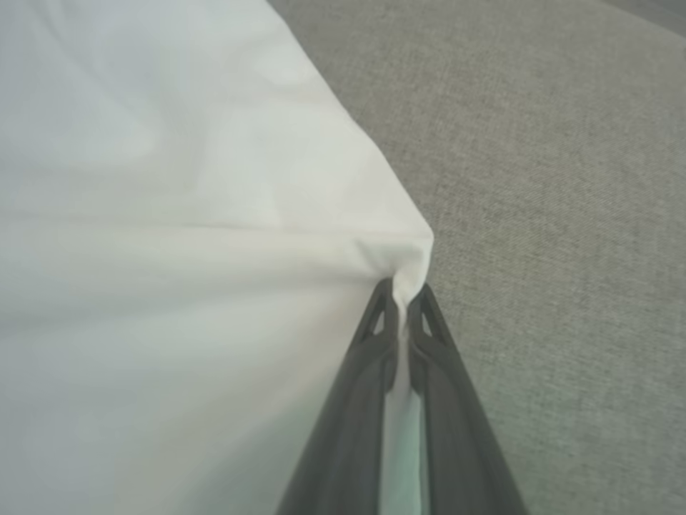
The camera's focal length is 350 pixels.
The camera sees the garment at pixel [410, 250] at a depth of 11.4 cm.
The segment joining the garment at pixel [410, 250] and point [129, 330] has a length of 8.7 cm.
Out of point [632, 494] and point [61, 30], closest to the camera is point [632, 494].
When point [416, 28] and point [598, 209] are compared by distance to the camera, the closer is point [598, 209].
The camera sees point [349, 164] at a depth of 12.7 cm.
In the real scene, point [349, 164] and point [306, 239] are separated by 3.4 cm, point to point.
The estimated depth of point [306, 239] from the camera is 11.4 cm.
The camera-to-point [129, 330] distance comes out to 11.0 cm.
